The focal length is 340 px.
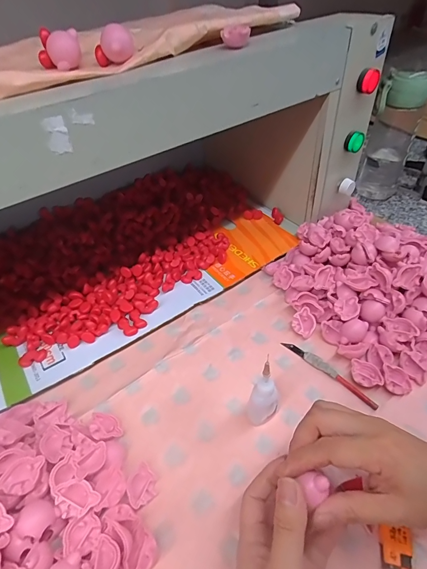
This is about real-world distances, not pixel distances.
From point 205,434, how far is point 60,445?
0.14 m

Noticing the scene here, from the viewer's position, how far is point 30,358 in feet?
1.30

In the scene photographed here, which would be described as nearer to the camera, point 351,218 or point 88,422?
point 88,422

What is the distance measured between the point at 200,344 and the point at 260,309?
3.85 inches

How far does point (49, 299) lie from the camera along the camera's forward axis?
1.442 feet

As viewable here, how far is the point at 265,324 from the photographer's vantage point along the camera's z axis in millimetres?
442

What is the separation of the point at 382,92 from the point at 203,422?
52.7 centimetres

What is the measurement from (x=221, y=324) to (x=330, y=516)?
24.3cm

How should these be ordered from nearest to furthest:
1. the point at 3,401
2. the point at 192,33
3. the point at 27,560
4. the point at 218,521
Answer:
the point at 27,560 → the point at 218,521 → the point at 192,33 → the point at 3,401

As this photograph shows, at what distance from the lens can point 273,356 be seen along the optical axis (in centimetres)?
40.9

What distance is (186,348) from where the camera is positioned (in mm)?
416

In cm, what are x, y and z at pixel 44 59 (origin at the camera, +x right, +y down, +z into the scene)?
(-15.0, -19.9, 30.1)

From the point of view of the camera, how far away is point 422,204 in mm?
607

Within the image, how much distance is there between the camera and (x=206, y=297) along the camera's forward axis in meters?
0.46

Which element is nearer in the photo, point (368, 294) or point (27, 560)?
point (27, 560)

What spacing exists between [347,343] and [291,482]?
213mm

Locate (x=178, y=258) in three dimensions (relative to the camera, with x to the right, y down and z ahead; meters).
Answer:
(-0.051, -0.038, 0.499)

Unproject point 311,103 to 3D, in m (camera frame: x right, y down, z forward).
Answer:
(0.115, -0.213, 0.400)

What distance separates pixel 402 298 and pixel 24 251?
1.681 ft

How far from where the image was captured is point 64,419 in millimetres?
351

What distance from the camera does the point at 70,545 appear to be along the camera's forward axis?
273mm

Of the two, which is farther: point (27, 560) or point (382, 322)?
point (382, 322)

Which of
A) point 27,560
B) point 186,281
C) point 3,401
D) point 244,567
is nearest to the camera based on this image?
point 244,567
